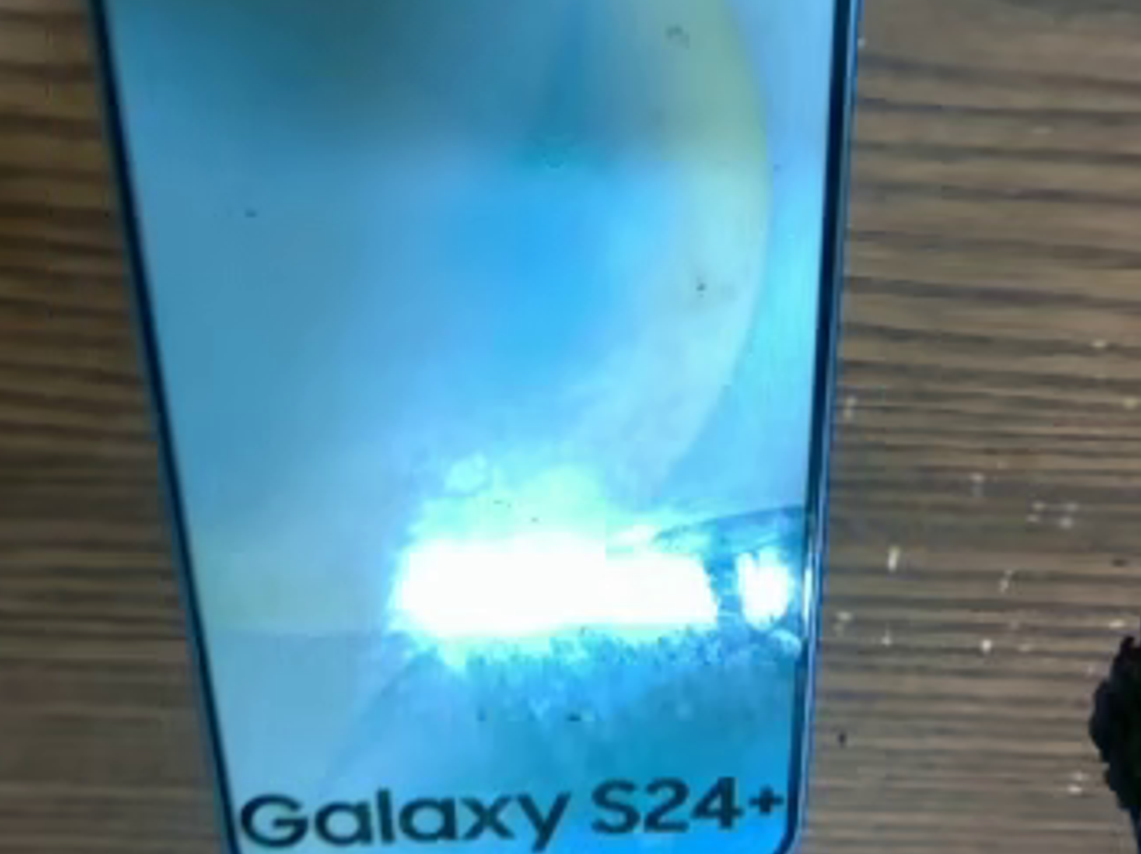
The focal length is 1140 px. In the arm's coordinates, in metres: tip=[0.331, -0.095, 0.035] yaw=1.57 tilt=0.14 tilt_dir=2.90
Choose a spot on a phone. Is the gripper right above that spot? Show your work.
Phone: at (467, 474)
Going straight down, the gripper lands at: (478, 485)
Error right in the image ≈ -0.002 m
Error up in the image ≈ 0.002 m
Image right, in the arm's axes = (cos(yaw), sin(yaw)) = (cos(1.57), sin(1.57)) = (0.001, 1.000)
Image up, in the arm's axes = (-sin(yaw), cos(yaw)) = (-1.000, 0.001)
Move = error right × image right + error up × image up = -0.002 × (0.001, 1.000) + 0.002 × (-1.000, 0.001) = (-0.002, -0.002) m
New position = tip + move = (0.331, -0.095) + (-0.002, -0.002) = (0.329, -0.097) m
Distance to move = √((-0.002)² + (-0.002)²) = 0.003 m
Lined up (within 0.02 m)? 0.003 < 0.02, so yes
